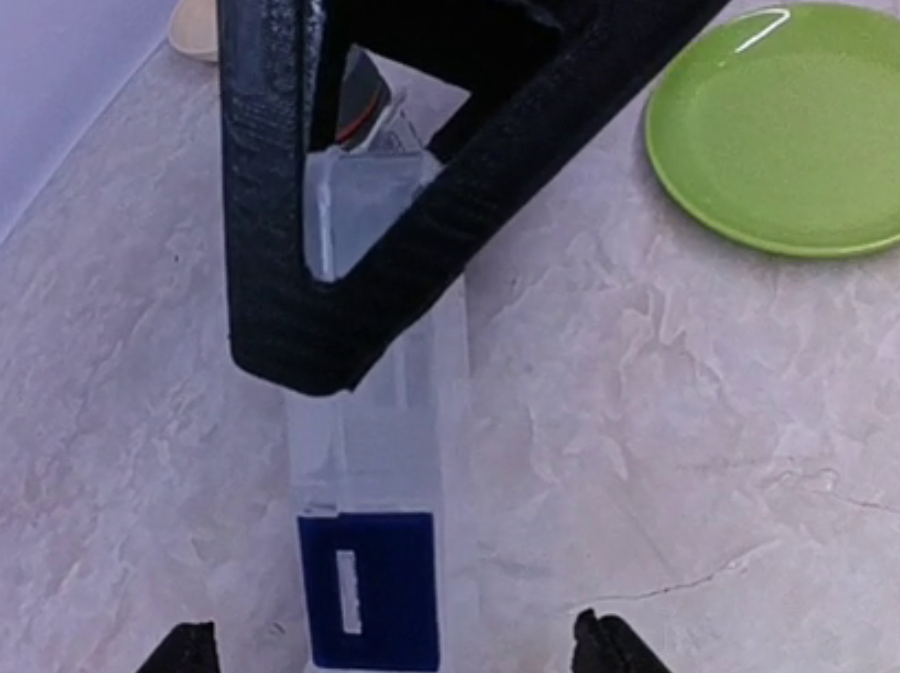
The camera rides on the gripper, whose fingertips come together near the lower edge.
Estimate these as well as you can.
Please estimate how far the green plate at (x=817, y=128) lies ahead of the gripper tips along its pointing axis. 227 millimetres
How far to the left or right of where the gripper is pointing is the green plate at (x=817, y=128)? 183 millimetres right
